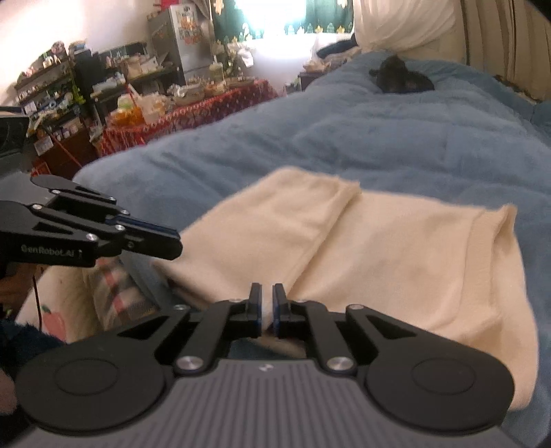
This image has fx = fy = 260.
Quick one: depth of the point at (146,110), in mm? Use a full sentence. In this image, the depth of the point at (146,110) is roughly 1050 mm.
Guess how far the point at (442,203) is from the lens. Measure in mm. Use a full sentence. The point at (442,203) appears at a camera distance of 214 mm.
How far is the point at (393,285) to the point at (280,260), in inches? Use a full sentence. distance from the point at (393,285) to the point at (280,260) is roughly 3.4 in
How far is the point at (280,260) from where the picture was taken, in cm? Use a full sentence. Measured from the camera, the point at (280,260) is 18.3 cm away.
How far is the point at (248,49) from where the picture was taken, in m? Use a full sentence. From the lens, the point at (248,49) is about 2.076 m away.
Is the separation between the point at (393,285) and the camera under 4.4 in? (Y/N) N
